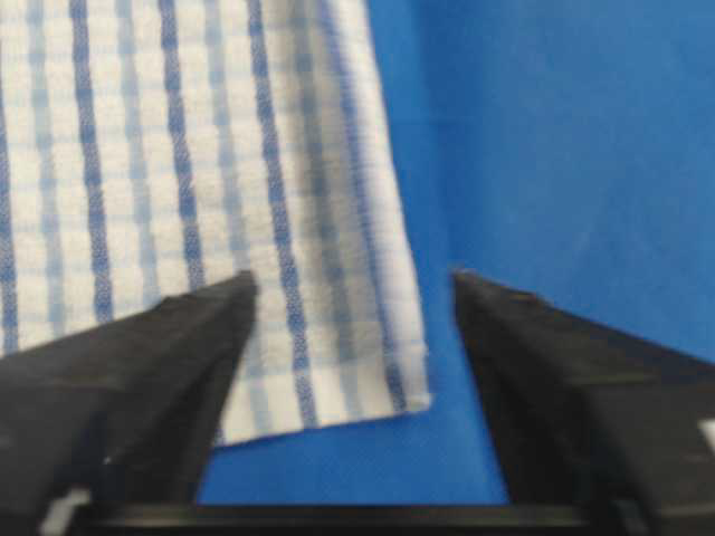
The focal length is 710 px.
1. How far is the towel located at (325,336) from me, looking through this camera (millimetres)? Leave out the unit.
202
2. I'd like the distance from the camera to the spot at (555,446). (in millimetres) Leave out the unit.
127
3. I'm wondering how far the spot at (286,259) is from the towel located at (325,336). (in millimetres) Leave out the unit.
25
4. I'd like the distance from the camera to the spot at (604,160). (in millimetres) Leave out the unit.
212
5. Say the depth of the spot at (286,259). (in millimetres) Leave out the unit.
205
